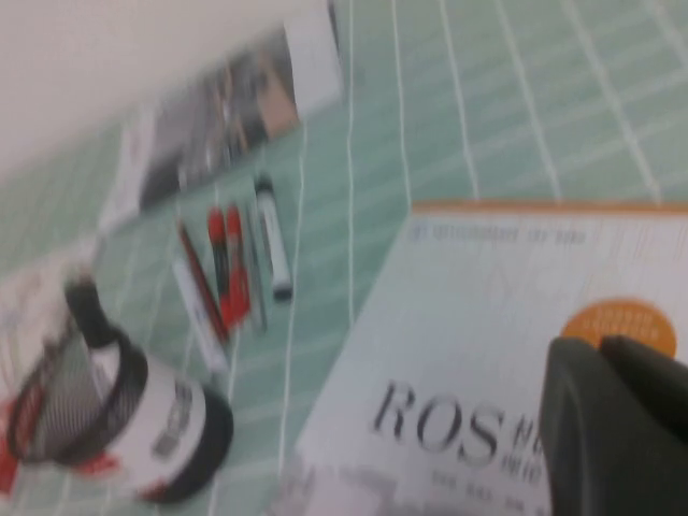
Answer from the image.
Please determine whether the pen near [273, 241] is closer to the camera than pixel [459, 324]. nope
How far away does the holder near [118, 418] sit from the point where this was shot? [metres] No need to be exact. I'd say 0.34 m.
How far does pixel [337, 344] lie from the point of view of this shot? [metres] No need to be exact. It's 0.40 m away.
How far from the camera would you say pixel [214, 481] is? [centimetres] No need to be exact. Estimated at 38 cm.
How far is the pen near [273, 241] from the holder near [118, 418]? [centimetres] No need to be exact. My estimate is 19 cm.
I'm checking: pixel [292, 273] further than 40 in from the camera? nope
